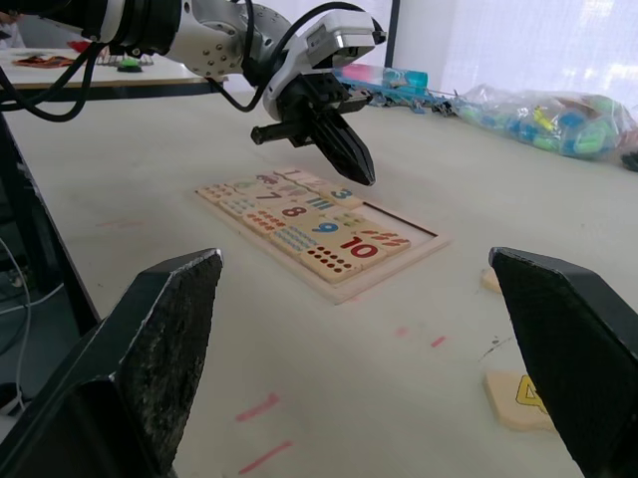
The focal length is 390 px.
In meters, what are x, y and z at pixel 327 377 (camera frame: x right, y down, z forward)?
(0.004, 0.064, 0.178)

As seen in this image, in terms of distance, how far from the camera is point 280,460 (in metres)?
0.143

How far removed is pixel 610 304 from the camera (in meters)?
0.067

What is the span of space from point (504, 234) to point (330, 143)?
165mm

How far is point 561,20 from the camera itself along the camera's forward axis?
2.462 ft

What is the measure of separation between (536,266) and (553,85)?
2.925 ft

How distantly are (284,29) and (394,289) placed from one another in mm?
250

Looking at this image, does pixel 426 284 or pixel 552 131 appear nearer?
pixel 426 284

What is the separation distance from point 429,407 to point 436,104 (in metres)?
0.714

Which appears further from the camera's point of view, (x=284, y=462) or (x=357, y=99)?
(x=357, y=99)

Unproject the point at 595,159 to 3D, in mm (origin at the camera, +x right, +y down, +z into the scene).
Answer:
(382, -110, 528)

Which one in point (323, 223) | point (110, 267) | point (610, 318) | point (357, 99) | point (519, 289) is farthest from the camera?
point (357, 99)

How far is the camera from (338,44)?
0.285m

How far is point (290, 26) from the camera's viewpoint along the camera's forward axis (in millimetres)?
344

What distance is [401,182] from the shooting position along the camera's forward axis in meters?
0.406

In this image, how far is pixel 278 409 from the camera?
0.531 feet

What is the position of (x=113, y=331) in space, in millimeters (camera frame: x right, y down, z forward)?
(-33, 15, 61)

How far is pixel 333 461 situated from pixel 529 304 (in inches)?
3.92

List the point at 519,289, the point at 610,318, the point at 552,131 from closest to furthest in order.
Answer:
the point at 610,318 → the point at 519,289 → the point at 552,131

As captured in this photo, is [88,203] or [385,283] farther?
[88,203]

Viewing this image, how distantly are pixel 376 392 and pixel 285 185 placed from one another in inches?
9.42

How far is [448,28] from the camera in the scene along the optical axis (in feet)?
3.049

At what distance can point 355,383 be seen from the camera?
0.578 ft
